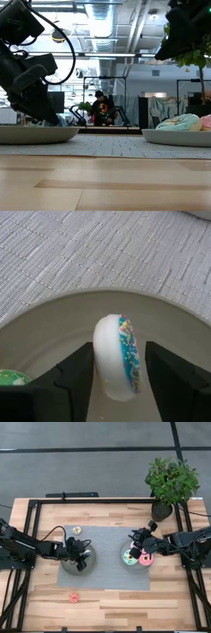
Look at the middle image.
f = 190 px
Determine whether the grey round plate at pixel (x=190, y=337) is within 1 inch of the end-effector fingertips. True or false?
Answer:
False.
